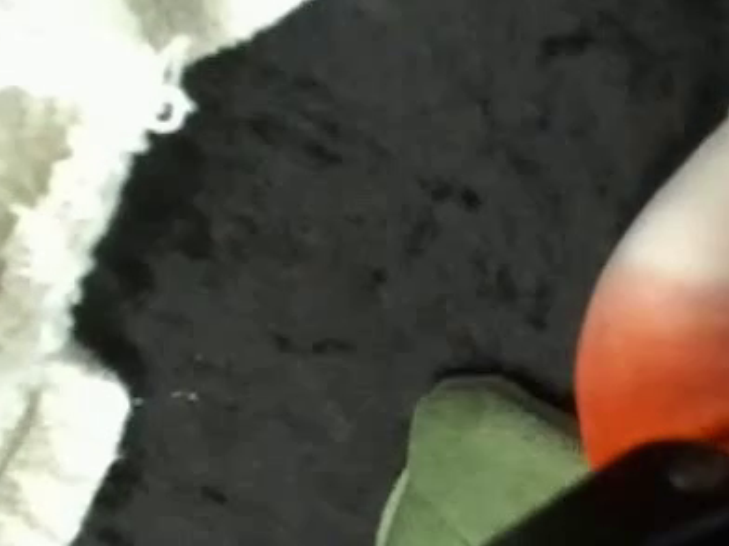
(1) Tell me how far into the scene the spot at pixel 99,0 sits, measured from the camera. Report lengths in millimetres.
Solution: ~164 mm
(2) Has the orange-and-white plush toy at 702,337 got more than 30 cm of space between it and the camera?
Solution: No
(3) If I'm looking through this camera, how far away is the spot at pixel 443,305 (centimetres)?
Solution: ~21.6 cm
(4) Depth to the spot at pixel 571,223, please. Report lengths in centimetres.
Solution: ~20.2 cm
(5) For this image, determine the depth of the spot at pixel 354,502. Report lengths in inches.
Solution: ~9.6 in
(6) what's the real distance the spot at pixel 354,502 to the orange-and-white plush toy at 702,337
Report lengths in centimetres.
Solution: ~10.2 cm
